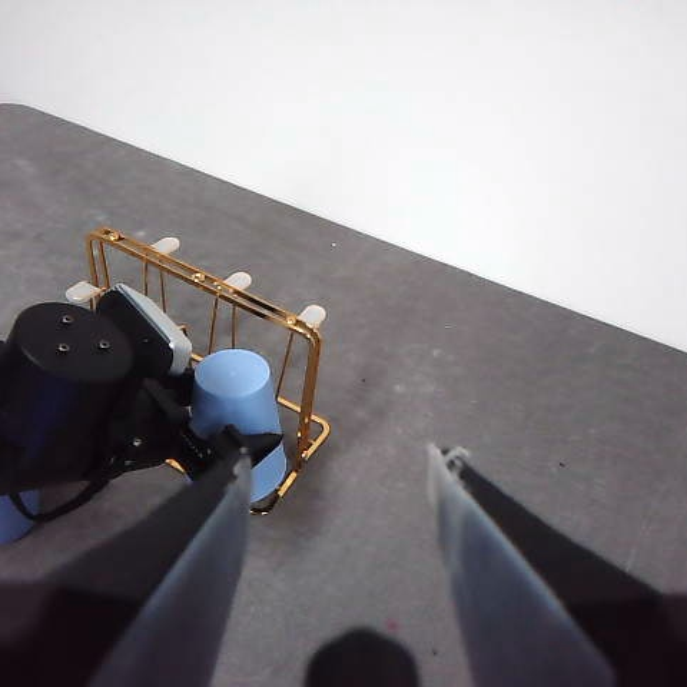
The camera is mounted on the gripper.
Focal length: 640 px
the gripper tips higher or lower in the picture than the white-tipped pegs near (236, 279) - Lower.
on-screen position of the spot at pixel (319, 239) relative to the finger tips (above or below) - Above.
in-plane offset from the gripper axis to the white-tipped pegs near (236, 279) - 99 millimetres to the left, 78 millimetres down.
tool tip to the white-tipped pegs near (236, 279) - 436 millimetres.
